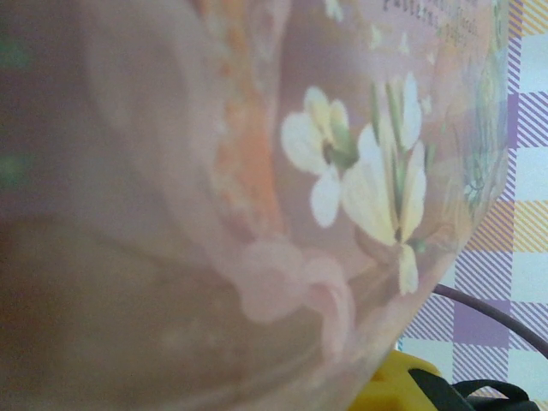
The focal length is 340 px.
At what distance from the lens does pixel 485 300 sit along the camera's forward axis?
1.921 ft

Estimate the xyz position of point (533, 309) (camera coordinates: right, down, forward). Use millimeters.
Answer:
(448, 175, 564)

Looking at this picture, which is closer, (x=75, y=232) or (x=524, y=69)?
(x=75, y=232)

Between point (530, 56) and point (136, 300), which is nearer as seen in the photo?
point (136, 300)

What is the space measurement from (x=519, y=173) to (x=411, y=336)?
1.113 ft

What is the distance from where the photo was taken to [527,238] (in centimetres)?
55.6

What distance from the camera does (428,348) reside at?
0.612 meters

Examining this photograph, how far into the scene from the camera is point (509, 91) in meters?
0.545

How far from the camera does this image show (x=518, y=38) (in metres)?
0.534

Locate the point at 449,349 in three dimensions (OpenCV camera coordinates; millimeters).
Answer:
(324, 258, 600)

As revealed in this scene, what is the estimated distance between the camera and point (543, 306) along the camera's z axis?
22.03 inches

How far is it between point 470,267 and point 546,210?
14.8 cm

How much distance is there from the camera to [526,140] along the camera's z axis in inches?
21.44

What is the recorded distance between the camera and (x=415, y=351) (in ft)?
2.032

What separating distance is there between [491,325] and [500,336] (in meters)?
0.023

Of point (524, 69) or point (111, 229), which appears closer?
point (111, 229)

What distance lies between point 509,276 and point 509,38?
395mm
